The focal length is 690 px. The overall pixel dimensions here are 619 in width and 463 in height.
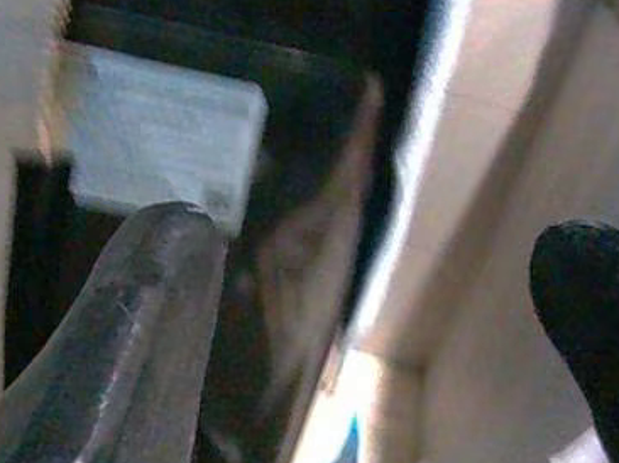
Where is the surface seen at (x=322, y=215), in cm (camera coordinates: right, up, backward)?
(0.5, 0.6, -26.3)

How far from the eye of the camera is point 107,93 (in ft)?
0.745

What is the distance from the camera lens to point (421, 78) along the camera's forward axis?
9.31 inches

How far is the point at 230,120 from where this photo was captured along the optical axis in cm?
23.5

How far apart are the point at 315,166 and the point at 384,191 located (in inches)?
1.37

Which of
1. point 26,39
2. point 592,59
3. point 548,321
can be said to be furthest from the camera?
point 592,59

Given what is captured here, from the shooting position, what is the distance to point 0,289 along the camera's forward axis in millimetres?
265

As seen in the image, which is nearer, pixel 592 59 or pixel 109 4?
pixel 109 4

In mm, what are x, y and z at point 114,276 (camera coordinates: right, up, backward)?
(-21, -5, -75)

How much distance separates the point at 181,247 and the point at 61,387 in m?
0.026

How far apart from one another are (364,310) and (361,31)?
0.452ft

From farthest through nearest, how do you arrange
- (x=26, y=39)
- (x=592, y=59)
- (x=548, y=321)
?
(x=592, y=59) > (x=26, y=39) > (x=548, y=321)

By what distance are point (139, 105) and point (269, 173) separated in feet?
0.166

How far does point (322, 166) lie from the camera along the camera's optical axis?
249 millimetres

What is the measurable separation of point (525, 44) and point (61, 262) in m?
0.784

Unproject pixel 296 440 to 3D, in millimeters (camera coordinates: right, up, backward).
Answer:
(-6, -103, -345)

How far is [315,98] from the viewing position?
0.233 m

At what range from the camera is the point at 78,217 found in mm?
254

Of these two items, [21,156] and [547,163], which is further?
[547,163]

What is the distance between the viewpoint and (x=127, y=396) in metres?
0.062

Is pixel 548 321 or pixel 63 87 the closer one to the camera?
pixel 548 321

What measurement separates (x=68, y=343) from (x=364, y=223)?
8.47 inches

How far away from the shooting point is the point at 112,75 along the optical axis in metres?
0.224
